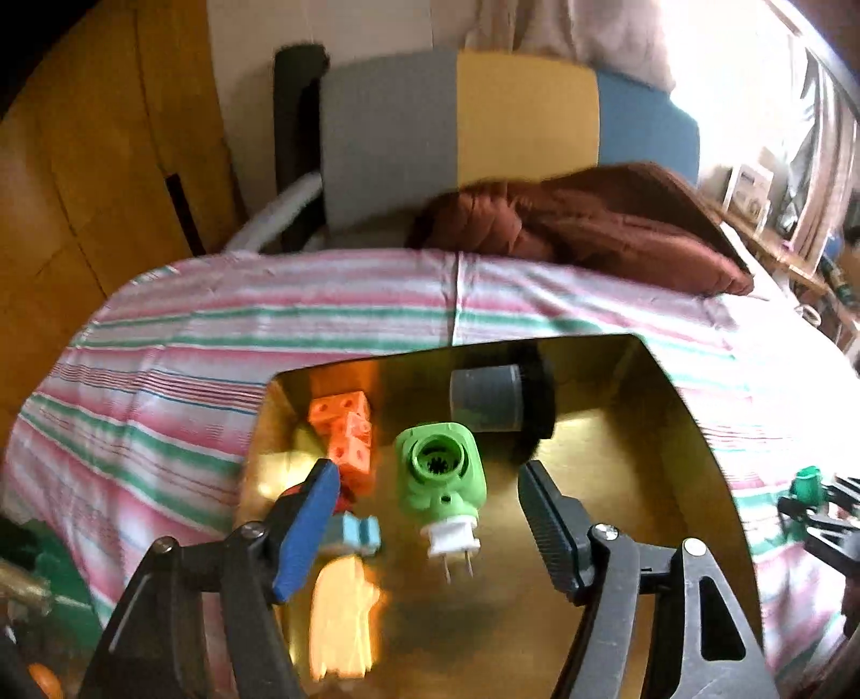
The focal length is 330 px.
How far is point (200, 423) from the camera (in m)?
0.246
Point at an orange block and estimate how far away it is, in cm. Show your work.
Pixel: (323, 411)
Opposite edges: (307, 419), (368, 405)
Size in pixels = sqrt((368 - 307)^2 + (419 - 405)^2) = 63 px
True size: about 4.5 cm
Distance = focal length * true size / size in pixels = 330 * 4.5 / 63 = 23.6 cm
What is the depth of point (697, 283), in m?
0.327
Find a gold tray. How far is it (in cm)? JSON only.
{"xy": [628, 450], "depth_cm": 20.9}
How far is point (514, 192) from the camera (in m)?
0.492
